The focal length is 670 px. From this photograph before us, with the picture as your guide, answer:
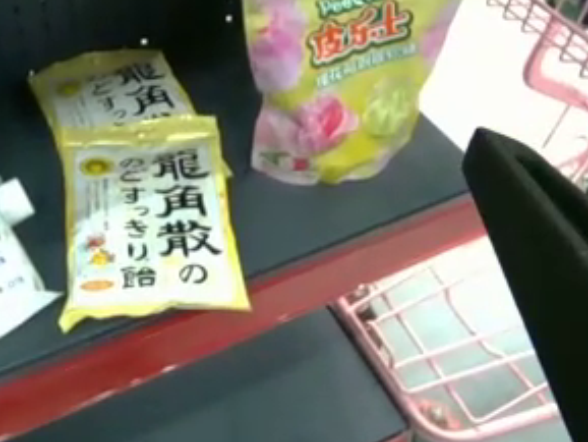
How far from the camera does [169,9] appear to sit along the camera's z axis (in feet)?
2.079

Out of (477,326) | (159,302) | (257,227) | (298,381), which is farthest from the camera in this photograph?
(477,326)

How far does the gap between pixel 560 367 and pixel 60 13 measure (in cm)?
56.4

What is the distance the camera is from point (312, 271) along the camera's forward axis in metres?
0.529

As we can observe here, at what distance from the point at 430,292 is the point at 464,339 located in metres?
0.089

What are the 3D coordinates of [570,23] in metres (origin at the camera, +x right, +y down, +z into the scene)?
(0.211, -0.155, 0.560)

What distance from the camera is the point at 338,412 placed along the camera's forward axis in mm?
873

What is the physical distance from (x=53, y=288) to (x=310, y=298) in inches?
7.87

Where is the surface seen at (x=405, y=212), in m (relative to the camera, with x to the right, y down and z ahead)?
(0.087, -0.007, 0.570)

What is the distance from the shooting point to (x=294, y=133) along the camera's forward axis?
52.9 cm

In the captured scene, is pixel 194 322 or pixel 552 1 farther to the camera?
pixel 552 1

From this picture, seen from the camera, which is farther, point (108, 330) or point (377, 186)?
point (377, 186)

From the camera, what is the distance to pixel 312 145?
21.04 inches

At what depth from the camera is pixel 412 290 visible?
1.115 metres

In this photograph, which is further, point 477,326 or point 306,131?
point 477,326

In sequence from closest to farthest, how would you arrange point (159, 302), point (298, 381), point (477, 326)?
point (159, 302), point (298, 381), point (477, 326)

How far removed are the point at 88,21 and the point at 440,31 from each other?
0.310 m

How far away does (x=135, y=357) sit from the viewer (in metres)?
0.463

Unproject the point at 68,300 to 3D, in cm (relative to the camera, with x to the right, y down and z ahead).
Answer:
(-15.7, 5.6, 44.7)

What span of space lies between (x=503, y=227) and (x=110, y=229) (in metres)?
0.385

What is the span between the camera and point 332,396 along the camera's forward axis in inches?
34.76

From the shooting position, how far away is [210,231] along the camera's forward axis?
490 mm

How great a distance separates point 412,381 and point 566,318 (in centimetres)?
87.5
